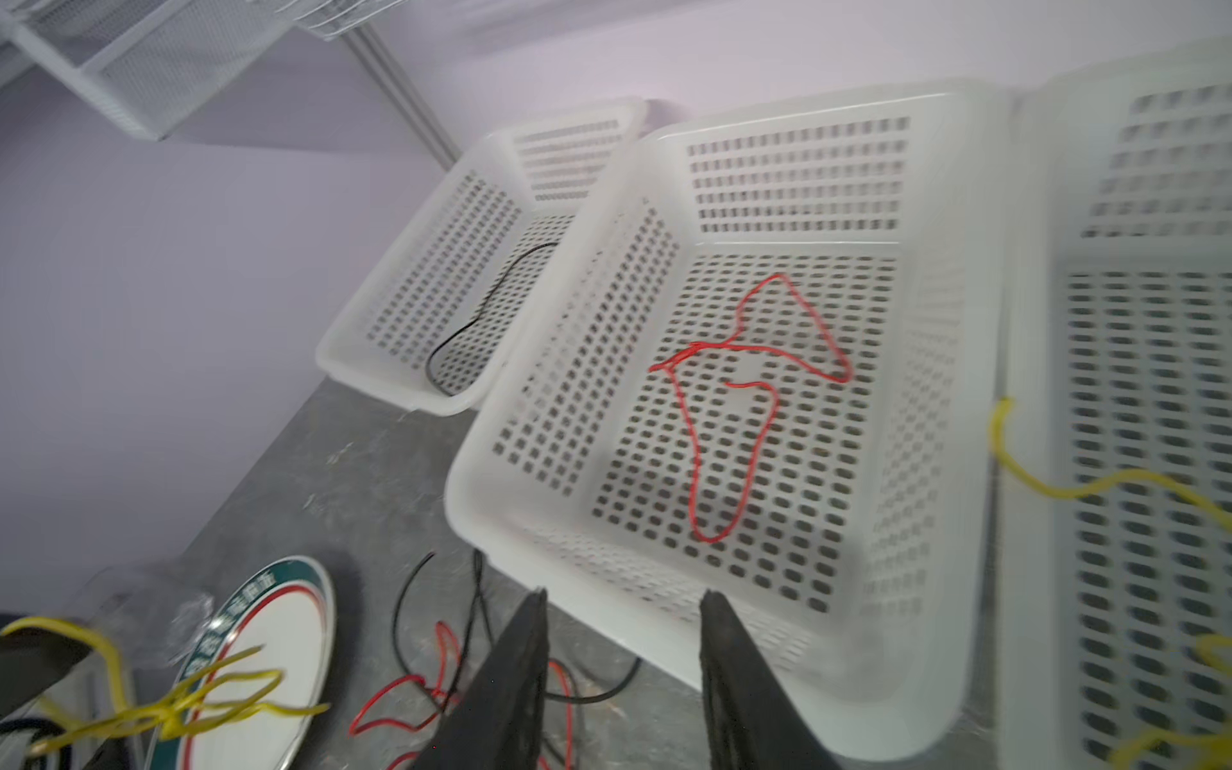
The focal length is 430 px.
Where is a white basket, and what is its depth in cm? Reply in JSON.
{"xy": [840, 190], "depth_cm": 33.7}
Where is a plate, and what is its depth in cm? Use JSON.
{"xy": [276, 616], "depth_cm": 41.5}
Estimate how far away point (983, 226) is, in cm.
21.1
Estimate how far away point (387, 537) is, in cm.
41.7
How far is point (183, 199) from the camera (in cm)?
52.3
